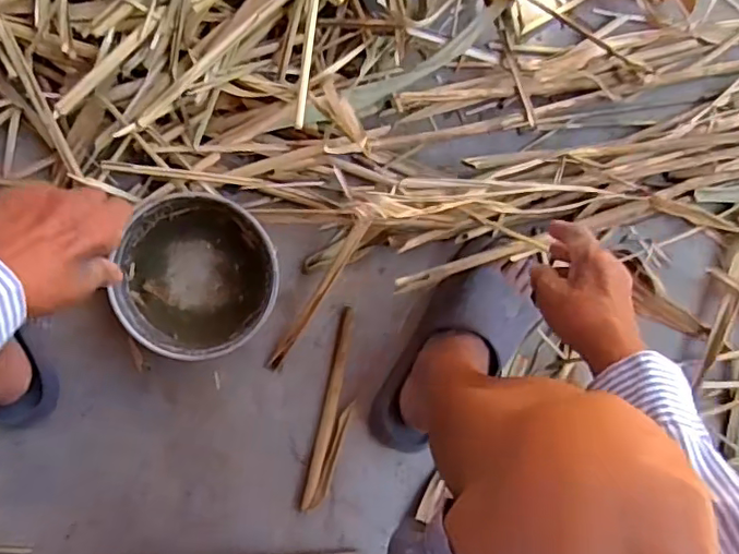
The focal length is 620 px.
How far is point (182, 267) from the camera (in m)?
0.607
